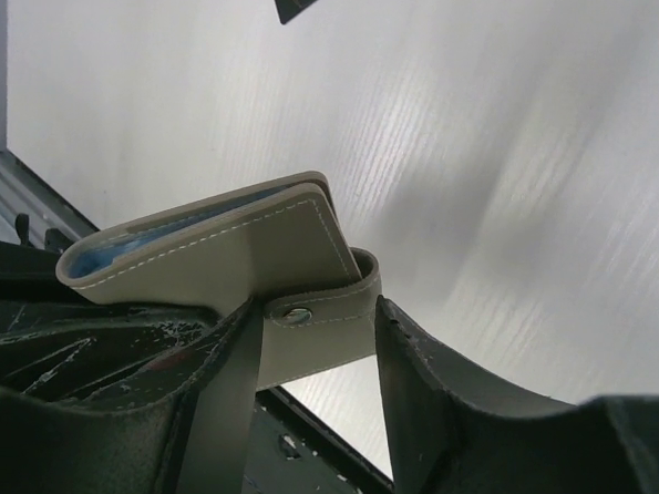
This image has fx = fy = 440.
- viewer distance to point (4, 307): 12.0 cm
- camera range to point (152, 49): 32.6 cm
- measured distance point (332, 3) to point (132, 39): 19.8 cm
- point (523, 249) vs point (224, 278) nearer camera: point (224, 278)
